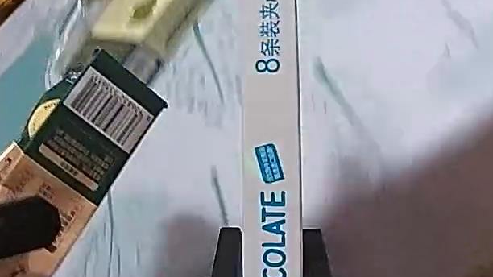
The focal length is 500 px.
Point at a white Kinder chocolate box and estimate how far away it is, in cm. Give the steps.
Position in the image: (269, 21)
Edges: (242, 163), (300, 163)
Apparent size = 300 - 242 = 58 px
Actual size: about 1.1 cm
Depth = focal length * actual size / apparent size = 500 * 1.1 / 58 = 9.5 cm
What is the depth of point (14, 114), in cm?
45.7
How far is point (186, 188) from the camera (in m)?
0.262
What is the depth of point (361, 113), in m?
0.224
